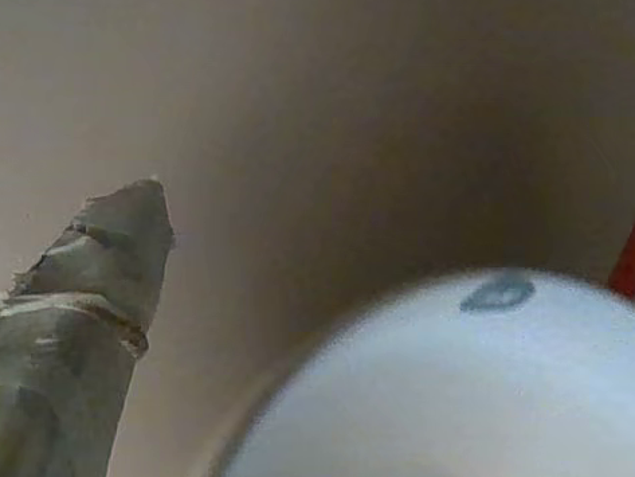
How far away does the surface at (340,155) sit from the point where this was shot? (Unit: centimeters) 20.3 cm
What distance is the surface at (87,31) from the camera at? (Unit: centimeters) 18.7 cm
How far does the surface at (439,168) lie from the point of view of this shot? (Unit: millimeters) 213 mm
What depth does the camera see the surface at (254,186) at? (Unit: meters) 0.194 m
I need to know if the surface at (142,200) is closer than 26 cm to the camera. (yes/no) yes
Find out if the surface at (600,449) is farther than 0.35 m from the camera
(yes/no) no
